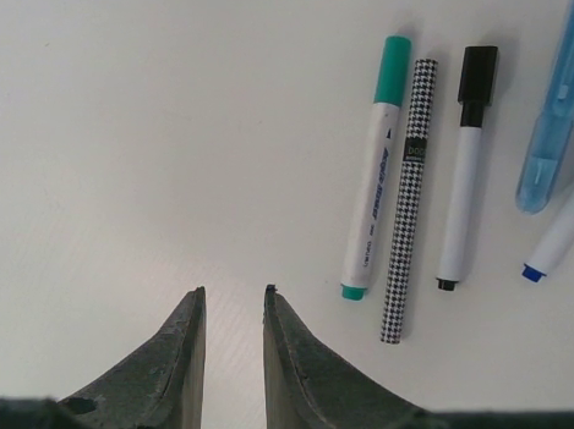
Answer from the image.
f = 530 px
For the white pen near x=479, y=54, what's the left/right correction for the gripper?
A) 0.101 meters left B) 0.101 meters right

B

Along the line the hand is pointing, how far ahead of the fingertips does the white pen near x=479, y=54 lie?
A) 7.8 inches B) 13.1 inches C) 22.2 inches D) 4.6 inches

D

